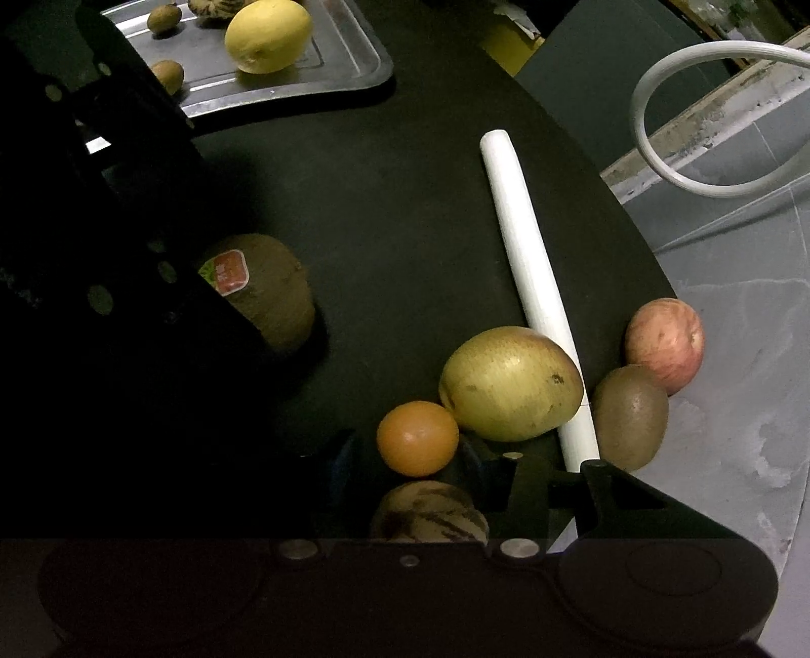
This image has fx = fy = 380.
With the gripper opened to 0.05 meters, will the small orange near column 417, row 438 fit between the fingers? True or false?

true

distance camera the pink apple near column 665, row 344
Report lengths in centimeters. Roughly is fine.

21

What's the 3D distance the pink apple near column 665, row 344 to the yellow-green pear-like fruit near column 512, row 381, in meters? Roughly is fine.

0.14

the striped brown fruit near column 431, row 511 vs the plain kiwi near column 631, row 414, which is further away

plain kiwi

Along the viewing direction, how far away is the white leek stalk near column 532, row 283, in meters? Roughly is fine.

0.20

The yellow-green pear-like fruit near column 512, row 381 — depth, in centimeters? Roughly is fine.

15

